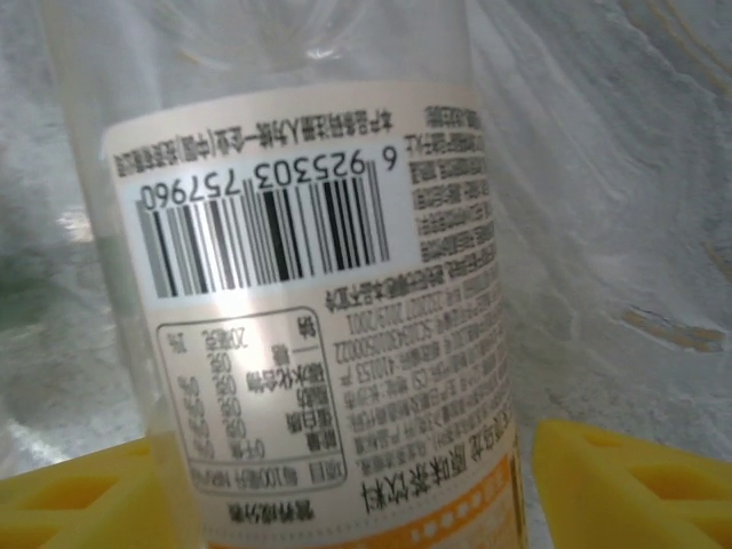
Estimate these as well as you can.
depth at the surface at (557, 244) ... 9.8 cm
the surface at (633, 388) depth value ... 10.3 cm
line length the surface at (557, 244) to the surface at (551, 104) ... 3.0 cm
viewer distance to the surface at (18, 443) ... 11.1 cm
